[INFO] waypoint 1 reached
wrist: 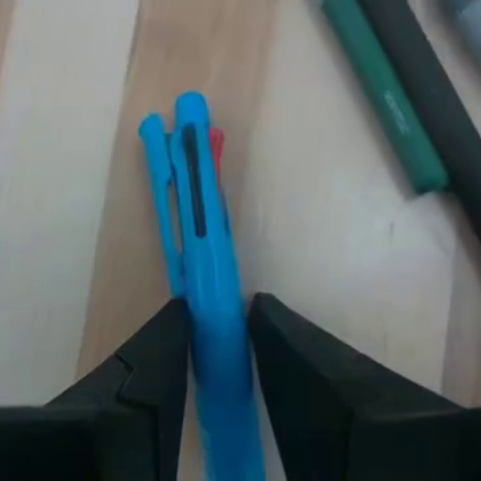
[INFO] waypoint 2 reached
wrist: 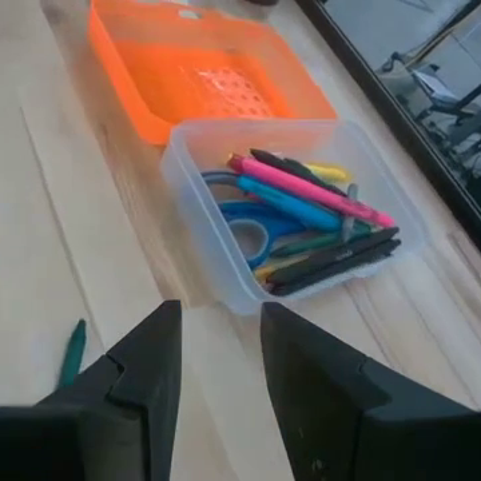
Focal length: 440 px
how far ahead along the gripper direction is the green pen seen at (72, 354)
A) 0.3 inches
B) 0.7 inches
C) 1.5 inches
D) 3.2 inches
D
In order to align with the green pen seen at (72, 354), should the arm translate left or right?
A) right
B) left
B
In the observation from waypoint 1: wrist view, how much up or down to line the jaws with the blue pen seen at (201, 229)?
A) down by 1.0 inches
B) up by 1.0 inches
B
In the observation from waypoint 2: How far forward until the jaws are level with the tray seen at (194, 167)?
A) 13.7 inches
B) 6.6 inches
B
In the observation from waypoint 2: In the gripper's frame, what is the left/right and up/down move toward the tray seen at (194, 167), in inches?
Left by 0.2 inches, up by 0.2 inches.
